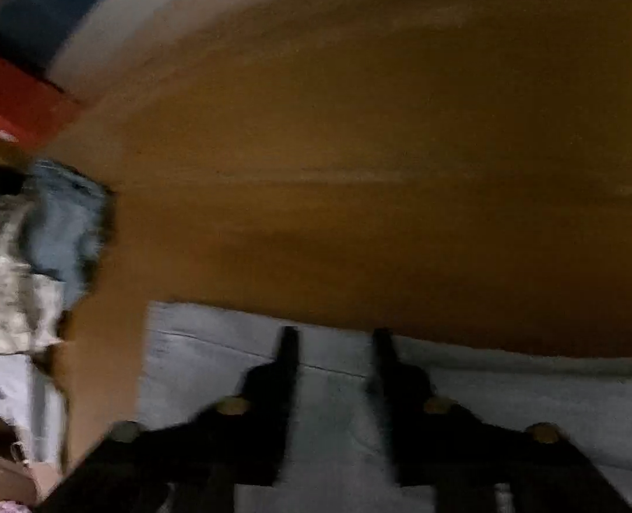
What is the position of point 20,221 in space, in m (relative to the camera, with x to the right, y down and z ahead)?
(-0.431, -0.042, 0.386)

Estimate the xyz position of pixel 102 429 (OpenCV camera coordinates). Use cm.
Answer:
(-22.7, 18.7, 29.8)

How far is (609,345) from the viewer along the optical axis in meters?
0.12

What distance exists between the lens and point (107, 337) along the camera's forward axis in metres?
0.32

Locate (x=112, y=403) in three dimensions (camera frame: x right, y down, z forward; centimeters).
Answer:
(-20.2, 14.9, 29.4)

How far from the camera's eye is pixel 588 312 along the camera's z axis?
13.1cm

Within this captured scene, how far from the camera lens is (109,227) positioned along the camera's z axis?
14.23 inches

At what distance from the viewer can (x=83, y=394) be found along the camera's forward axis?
0.33 meters

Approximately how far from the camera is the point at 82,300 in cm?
36.8

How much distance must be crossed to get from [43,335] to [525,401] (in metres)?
0.51

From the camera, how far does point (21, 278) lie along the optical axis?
0.37 m

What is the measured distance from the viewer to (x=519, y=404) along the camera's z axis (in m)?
0.13

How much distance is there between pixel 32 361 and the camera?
37.3 cm
